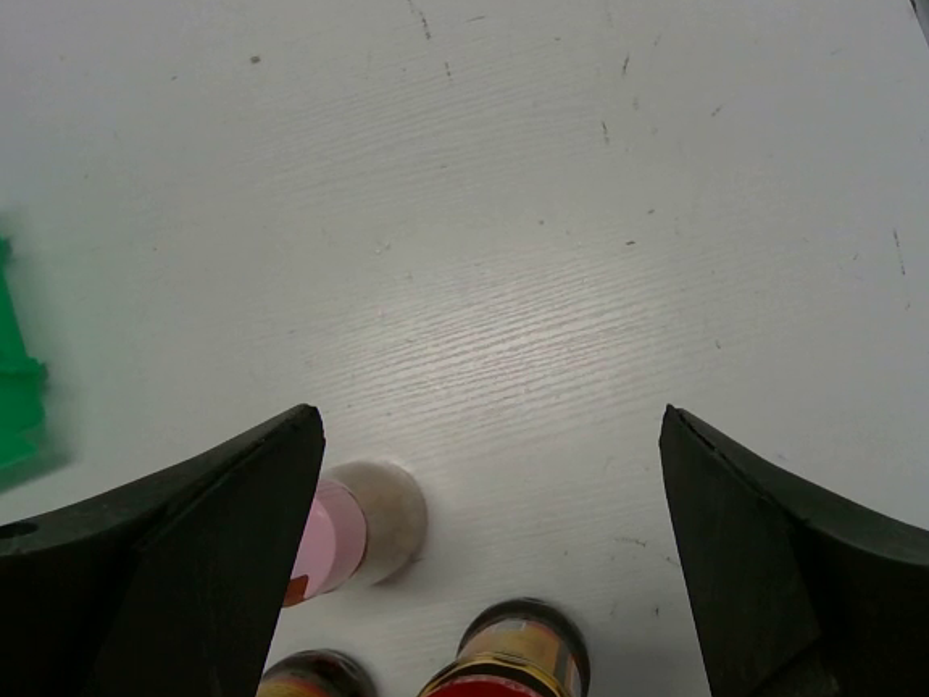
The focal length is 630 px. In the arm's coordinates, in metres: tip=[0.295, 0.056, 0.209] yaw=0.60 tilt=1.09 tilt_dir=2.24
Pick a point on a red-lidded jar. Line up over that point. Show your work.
Red-lidded jar: at (495, 688)
Where the gripper would land: (553, 455)
Error right in the image ≈ -0.008 m
Error up in the image ≈ -0.078 m
Image right, in the arm's axes = (cos(yaw), sin(yaw)) = (cos(0.60), sin(0.60)) = (0.825, 0.565)
Image up, in the arm's axes = (-sin(yaw), cos(yaw)) = (-0.565, 0.825)
Move = error right × image right + error up × image up = -0.008 × (0.825, 0.565) + (-0.078) × (-0.565, 0.825) = (0.037, -0.069) m
New position = tip + move = (0.295, 0.056) + (0.037, -0.069) = (0.332, -0.013) m
Length of the move = √(0.037² + (-0.069)²) = 0.078 m
Lined up before moving (within 0.02 m)? 0.078 ≥ 0.02, so no
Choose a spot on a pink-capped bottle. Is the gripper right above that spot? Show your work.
Pink-capped bottle: at (349, 525)
Where the gripper would land: (553, 455)
Error right in the image ≈ -0.075 m
Error up in the image ≈ -0.031 m
Image right, in the arm's axes = (cos(yaw), sin(yaw)) = (cos(0.60), sin(0.60)) = (0.825, 0.565)
Image up, in the arm's axes = (-sin(yaw), cos(yaw)) = (-0.565, 0.825)
Move = error right × image right + error up × image up = -0.075 × (0.825, 0.565) + (-0.031) × (-0.565, 0.825) = (-0.044, -0.068) m
New position = tip + move = (0.295, 0.056) + (-0.044, -0.068) = (0.251, -0.012) m
Length of the move = √((-0.044)² + (-0.068)²) = 0.081 m
Lined up (within 0.02 m)? 0.081 ≥ 0.02, so no
